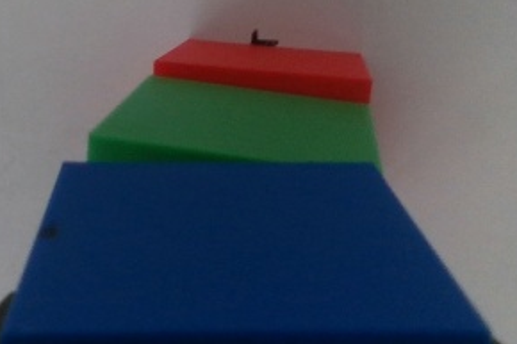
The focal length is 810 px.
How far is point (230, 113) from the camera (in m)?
0.164
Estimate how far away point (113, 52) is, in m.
0.226
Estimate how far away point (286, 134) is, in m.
0.154
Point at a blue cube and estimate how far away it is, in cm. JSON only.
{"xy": [245, 323], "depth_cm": 8.9}
